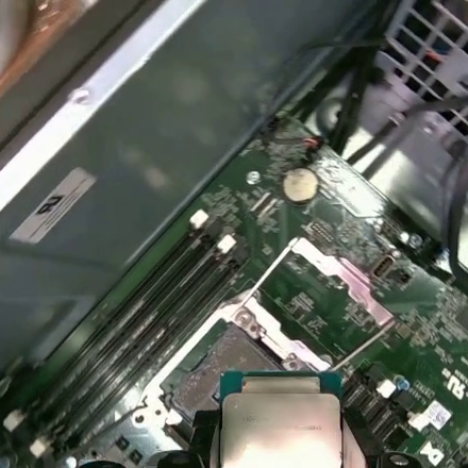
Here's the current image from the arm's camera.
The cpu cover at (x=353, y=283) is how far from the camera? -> about 24.3 cm
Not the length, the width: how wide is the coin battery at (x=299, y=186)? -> about 2.1 cm
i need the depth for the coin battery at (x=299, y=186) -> about 24.2 cm
